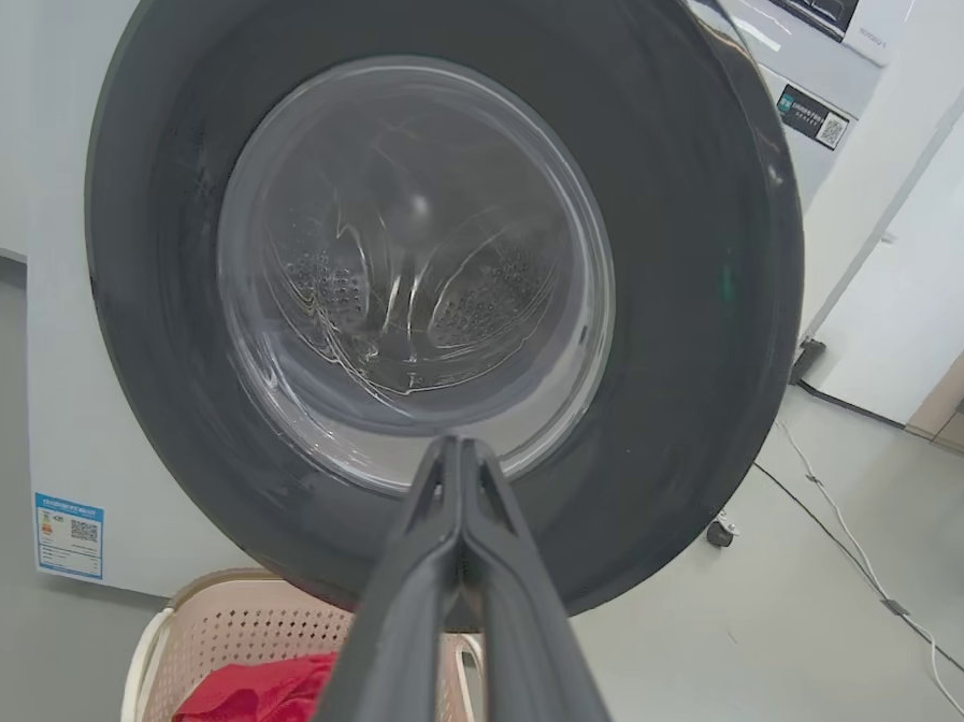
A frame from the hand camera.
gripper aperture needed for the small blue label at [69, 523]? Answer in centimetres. approx. 6.6 cm
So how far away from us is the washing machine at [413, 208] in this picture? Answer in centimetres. approx. 42.1 cm
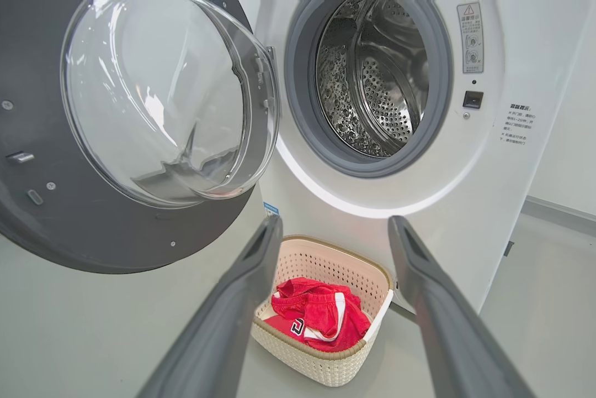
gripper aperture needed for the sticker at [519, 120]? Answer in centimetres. approx. 3.0 cm
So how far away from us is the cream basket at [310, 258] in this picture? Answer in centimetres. approx. 59.1 cm
